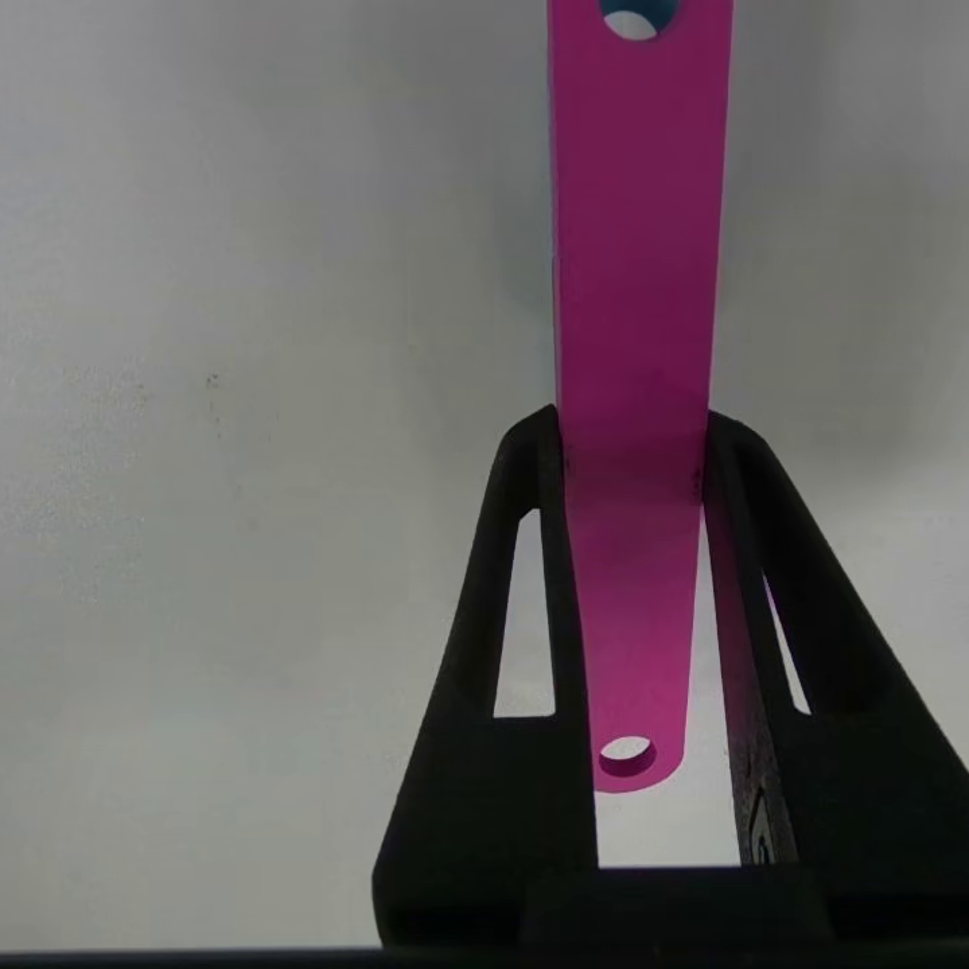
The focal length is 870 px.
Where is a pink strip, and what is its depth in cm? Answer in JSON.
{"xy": [634, 271], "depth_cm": 10.2}
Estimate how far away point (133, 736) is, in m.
0.170
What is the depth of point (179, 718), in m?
0.168
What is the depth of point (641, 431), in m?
0.113
